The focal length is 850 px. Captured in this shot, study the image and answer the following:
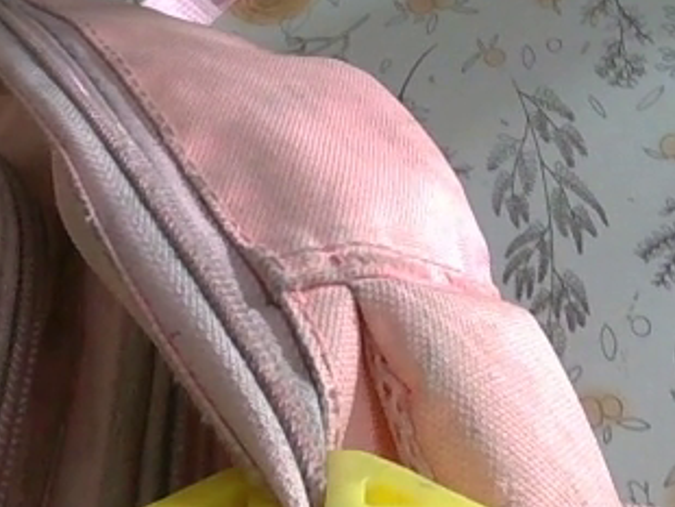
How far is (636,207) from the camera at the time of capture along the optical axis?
0.283 metres

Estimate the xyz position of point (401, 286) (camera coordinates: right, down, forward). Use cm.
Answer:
(0.8, 0.4, 10.7)

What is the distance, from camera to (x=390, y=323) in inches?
4.12

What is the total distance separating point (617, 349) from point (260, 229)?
18.6 cm

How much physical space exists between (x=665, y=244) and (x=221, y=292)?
218 mm

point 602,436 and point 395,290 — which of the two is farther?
point 602,436

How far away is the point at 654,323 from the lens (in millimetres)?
262

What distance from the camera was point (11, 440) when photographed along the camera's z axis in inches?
4.96

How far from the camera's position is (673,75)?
1.004 ft

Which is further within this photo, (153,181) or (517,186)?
(517,186)

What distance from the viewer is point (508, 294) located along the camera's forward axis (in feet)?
0.899

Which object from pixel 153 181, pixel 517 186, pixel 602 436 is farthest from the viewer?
pixel 517 186

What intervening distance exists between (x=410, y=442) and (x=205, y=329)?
3.2 centimetres

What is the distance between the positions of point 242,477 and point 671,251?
221 mm

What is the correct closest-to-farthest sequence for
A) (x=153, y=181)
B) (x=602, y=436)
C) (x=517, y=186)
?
1. (x=153, y=181)
2. (x=602, y=436)
3. (x=517, y=186)

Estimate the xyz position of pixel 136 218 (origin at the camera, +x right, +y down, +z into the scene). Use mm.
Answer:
(-22, -4, 92)

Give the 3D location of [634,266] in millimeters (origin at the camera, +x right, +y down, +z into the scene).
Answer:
(94, 4, 273)

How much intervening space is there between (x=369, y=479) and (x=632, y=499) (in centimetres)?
17.7

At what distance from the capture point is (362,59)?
33.2 cm

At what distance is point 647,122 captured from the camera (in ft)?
0.977

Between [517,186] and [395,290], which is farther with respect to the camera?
[517,186]

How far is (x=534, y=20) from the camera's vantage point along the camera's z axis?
0.329 m

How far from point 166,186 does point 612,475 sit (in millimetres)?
187
